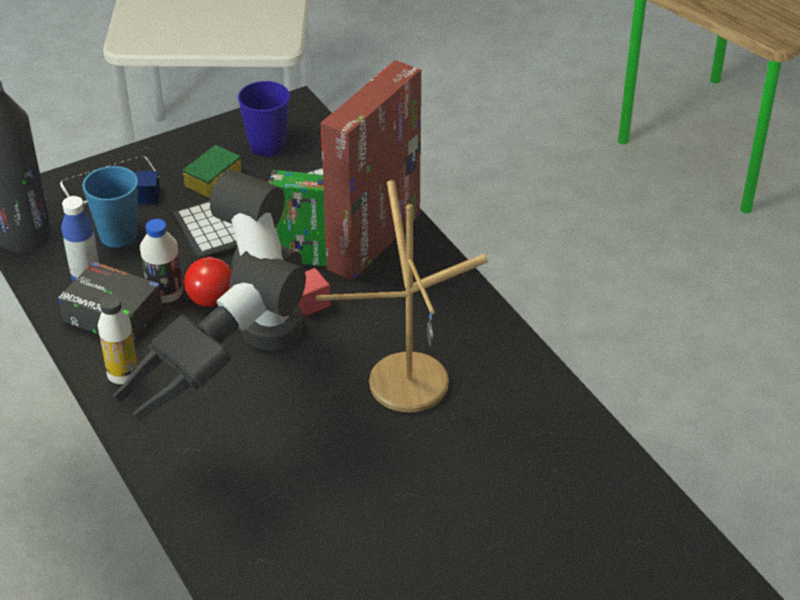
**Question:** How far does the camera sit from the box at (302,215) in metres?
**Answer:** ~2.43 m

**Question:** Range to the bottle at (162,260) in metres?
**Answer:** ~2.37 m

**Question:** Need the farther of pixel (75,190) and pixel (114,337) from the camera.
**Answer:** pixel (75,190)

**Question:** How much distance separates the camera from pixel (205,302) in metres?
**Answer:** ~2.39 m

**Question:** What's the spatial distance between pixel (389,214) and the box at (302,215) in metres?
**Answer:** ~0.15 m

